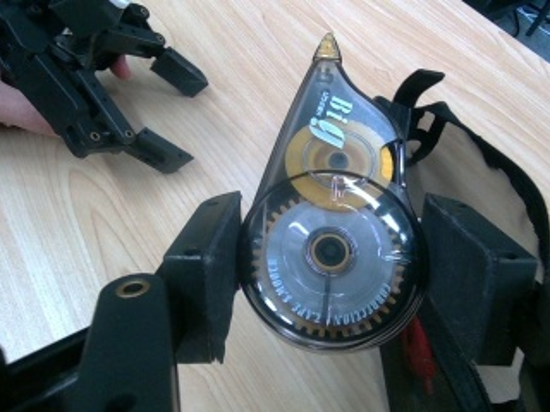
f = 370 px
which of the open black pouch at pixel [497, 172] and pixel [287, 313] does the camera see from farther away the open black pouch at pixel [497, 172]
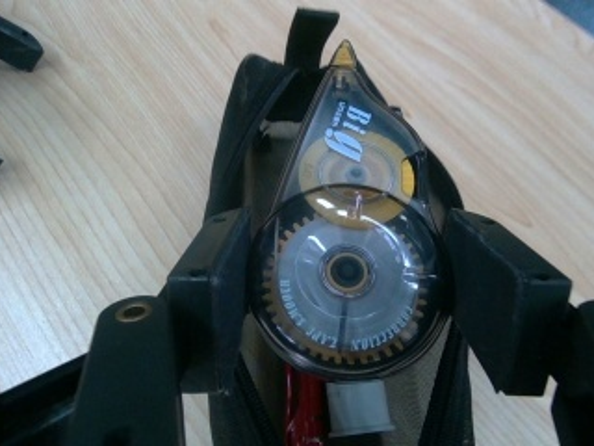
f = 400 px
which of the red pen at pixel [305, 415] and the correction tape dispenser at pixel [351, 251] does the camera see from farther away the red pen
